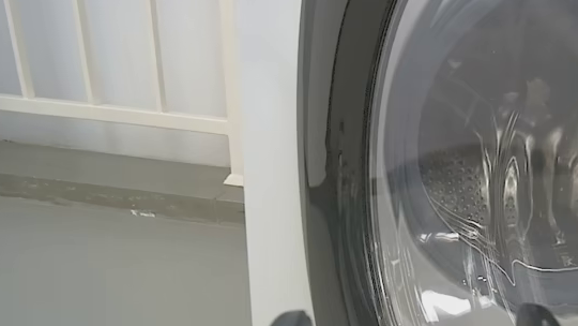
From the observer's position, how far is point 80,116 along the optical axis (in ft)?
4.725

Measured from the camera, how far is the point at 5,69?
4.741ft

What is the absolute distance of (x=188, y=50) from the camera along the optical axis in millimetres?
1296

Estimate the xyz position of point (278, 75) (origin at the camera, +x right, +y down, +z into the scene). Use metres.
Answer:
(-0.006, -0.068, 0.448)

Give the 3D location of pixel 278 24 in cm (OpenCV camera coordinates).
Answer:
(-0.6, -10.4, 43.3)

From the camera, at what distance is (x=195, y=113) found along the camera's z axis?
4.442 feet

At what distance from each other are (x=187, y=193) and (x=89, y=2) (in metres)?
0.452

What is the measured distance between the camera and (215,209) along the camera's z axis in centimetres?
132.5

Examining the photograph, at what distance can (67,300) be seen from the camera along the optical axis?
3.423 ft

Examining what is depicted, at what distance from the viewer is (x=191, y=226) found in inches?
51.64

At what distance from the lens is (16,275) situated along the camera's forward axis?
1132 millimetres

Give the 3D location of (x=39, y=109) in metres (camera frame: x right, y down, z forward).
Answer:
(-0.572, -0.117, 1.454)

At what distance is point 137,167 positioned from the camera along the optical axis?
1477 mm
